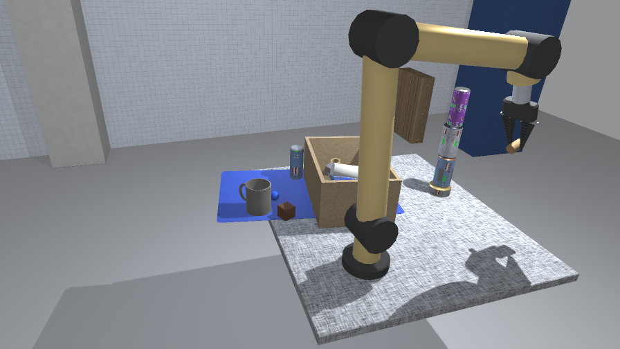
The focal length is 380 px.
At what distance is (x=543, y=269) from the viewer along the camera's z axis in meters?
1.126

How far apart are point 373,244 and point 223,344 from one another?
1175 mm

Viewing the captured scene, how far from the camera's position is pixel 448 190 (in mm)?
1468

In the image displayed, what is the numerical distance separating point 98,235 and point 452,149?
225.4 cm

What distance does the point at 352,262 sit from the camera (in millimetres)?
1058

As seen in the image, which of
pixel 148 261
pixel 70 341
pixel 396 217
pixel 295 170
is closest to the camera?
pixel 396 217

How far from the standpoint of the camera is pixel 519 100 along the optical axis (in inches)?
40.87

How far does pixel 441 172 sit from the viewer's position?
1.445 meters

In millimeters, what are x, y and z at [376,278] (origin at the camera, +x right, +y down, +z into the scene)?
(183, 283, 1047)

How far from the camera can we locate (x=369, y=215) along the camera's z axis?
0.984m

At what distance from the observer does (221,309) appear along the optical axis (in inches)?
78.90

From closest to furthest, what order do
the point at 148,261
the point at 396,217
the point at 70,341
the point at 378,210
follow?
the point at 378,210 → the point at 396,217 → the point at 70,341 → the point at 148,261

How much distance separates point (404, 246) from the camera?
46.84 inches

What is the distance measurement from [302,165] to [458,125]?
599 millimetres

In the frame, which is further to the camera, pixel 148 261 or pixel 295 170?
pixel 148 261

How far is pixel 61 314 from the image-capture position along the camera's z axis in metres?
1.924

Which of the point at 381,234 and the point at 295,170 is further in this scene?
the point at 295,170

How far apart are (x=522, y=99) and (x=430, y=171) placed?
67.4 centimetres

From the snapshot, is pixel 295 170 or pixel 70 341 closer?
pixel 295 170

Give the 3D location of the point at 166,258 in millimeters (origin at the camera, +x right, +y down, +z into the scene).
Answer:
(-876, 513, 2336)

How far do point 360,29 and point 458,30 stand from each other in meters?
0.233

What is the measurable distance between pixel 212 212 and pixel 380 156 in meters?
2.123

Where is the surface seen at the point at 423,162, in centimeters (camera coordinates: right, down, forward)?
(52.0, -5.6, 176.0)
